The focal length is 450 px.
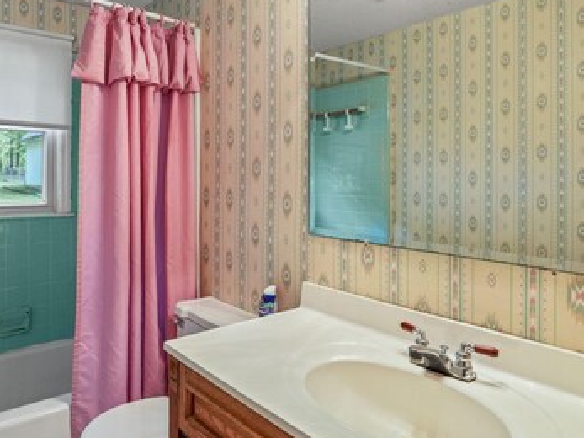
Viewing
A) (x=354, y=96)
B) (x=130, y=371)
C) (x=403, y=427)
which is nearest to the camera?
(x=403, y=427)

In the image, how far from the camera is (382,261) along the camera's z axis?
1369 millimetres

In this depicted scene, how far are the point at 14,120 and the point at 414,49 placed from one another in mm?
1980

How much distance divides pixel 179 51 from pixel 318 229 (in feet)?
3.20

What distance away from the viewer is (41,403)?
1.78 m

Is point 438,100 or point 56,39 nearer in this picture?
point 438,100

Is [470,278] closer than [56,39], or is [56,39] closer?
[470,278]

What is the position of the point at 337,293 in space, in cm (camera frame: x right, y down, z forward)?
(13, 22, 144)

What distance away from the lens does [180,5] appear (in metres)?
2.12

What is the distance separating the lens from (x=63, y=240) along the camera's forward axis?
7.96ft

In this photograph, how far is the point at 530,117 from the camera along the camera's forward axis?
1.06 meters

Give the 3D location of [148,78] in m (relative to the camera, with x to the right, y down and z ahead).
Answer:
(-0.58, -0.57, 1.70)

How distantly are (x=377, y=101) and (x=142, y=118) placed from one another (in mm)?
980

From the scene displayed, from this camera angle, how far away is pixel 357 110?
1.40 meters

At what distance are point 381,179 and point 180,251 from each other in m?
0.98

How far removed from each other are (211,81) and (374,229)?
1.04 m

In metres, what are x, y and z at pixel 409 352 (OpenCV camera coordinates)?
(0.26, 0.30, 1.14)

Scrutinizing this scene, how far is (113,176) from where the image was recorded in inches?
66.4

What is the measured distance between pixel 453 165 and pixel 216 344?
757 millimetres

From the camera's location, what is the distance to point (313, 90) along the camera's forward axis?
4.95 ft

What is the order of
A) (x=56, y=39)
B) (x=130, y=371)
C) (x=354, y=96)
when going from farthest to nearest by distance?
(x=56, y=39), (x=130, y=371), (x=354, y=96)

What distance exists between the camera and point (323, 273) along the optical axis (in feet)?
5.05

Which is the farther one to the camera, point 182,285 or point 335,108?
point 182,285
